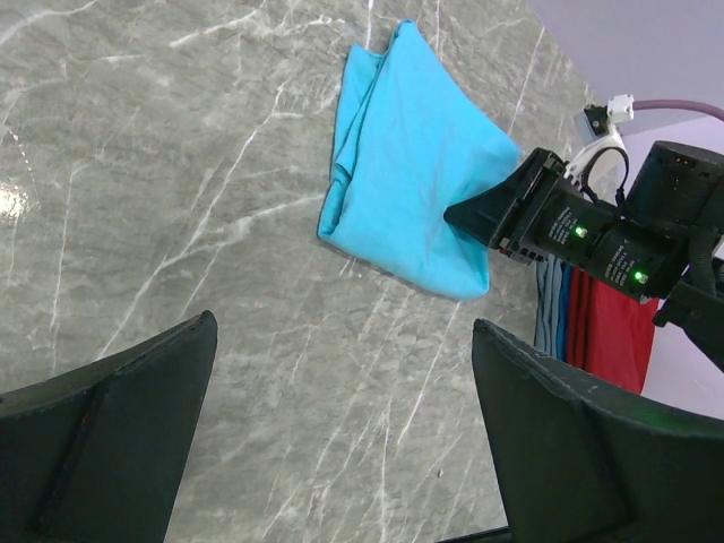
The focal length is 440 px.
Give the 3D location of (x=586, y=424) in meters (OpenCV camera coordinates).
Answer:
(0.038, 0.025, 0.074)

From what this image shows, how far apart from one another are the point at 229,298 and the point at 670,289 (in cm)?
33.8

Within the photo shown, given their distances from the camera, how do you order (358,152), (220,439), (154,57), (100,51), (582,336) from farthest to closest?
(582,336) > (358,152) > (220,439) > (154,57) > (100,51)

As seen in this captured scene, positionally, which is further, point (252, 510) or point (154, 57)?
point (252, 510)

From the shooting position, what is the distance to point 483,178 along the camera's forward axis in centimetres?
49.1

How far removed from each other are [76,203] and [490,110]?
472mm

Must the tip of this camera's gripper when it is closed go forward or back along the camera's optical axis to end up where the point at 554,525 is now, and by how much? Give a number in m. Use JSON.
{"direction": "back", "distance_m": 0.063}

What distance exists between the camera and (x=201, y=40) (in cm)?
31.3

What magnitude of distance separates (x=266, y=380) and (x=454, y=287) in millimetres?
212

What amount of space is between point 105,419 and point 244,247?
256mm

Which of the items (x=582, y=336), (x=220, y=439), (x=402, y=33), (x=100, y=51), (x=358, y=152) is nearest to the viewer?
(x=100, y=51)

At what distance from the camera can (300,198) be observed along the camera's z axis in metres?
0.367

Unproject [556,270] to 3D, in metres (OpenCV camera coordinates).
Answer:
(0.271, -0.005, 0.611)

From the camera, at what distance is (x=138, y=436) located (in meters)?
0.099

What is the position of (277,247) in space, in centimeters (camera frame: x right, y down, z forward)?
(-6.6, -2.2, 35.3)

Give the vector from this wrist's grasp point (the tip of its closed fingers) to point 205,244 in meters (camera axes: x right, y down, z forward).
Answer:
(-0.104, -0.039, 0.164)

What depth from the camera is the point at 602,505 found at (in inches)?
2.73

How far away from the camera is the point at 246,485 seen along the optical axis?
33.3 cm

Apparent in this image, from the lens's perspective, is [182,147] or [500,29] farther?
[500,29]

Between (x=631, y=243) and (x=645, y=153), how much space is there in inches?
24.98

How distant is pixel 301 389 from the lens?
1.201 feet

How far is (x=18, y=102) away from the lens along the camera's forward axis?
0.244 metres

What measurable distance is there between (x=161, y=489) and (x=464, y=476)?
47.2 centimetres

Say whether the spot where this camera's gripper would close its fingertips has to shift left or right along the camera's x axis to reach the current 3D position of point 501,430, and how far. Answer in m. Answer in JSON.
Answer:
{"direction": "right", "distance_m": 0.043}

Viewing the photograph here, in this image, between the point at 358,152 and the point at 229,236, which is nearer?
the point at 229,236

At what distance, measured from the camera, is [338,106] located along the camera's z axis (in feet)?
1.282

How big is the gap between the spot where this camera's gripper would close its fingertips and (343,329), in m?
0.249
